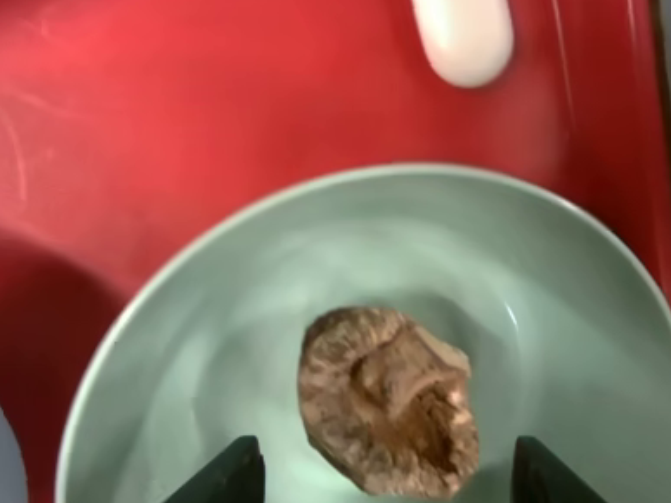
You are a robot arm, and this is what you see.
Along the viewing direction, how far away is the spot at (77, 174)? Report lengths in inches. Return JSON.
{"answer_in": 5.1}
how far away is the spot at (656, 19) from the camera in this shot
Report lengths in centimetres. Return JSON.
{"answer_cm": 14.6}
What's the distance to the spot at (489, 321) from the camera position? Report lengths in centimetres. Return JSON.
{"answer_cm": 14.4}
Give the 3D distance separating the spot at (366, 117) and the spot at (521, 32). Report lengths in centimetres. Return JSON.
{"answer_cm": 4.4}
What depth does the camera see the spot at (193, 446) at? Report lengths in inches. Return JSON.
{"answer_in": 5.3}
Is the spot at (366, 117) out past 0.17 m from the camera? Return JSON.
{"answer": false}
